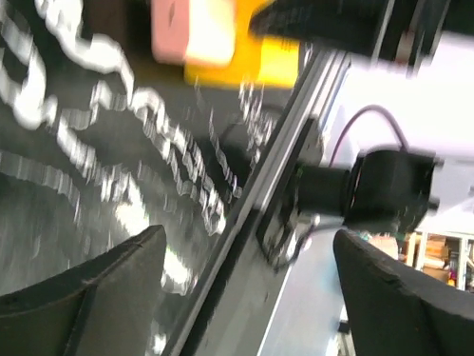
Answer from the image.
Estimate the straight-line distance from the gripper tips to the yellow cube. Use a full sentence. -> Measured from the fingertips, the yellow cube is 4.8 in away.
